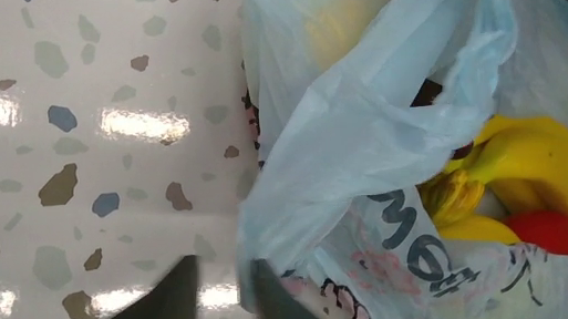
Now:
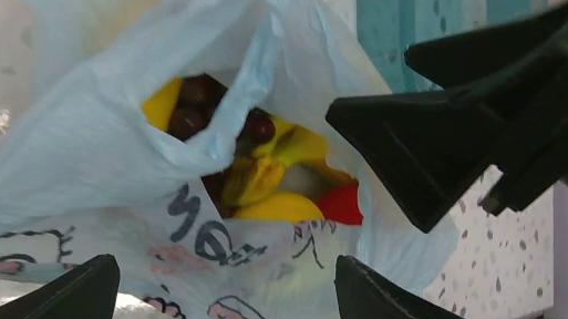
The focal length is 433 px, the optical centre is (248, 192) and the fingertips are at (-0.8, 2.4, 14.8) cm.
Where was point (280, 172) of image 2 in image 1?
[479, 191]
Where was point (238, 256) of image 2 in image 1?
[454, 280]
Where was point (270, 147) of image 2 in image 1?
[466, 163]
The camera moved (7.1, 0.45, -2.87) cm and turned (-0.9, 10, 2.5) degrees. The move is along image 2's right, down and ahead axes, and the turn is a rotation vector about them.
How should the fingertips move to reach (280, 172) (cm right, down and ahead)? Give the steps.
Same point in image 1: (479, 191)
Lens distortion: small
With the camera's turn undone = (479, 191) rotated by (0.9, -10, -2.5) degrees = (389, 177)
Parallax in x = 389 - 280 = 109 px
Pixels from centre = 389 - 248 = 141 px
Depth = (focal length · move right - pixels from centre · move ahead) / parallax = (433 · 7.1 - 141 · (-2.87)) / 109 = (3074.3 - (-404.67)) / 109 = 3478.97 / 109 = 31.9 cm
Right of the camera = (x - centre x) · depth / focal length = (280 - 248) · 31.9 / 433 = 2.4 cm
Down from the camera = (y - centre y) · depth / focal length = (172 - 192) · 31.9 / 433 = -1.5 cm
Offset = (right, down, depth) - fingertips = (2.4, -1.5, 31.9) - (-0.8, 2.4, 14.8) = (3.2, -3.9, 17.1) cm
Between the fingers? no
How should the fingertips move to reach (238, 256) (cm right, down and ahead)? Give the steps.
Same point in image 1: (454, 280)
Lens distortion: small
With the camera's turn undone = (454, 280) rotated by (0.9, -10, -2.5) degrees = (370, 261)
Parallax in x = 370 - 238 = 132 px
Pixels from centre = 370 - 248 = 122 px
Depth = (focal length · move right - pixels from centre · move ahead) / parallax = (433 · 7.1 - 122 · (-2.87)) / 132 = (3074.3 - (-350.14)) / 132 = 3424.44 / 132 = 25.9 cm
Right of the camera = (x - centre x) · depth / focal length = (238 - 248) · 25.9 / 433 = -0.6 cm
Down from the camera = (y - centre y) · depth / focal length = (256 - 192) · 25.9 / 433 = 3.8 cm
Offset = (right, down, depth) - fingertips = (-0.6, 3.8, 25.9) - (-0.8, 2.4, 14.8) = (0.2, 1.4, 11.1) cm
Between the fingers? no
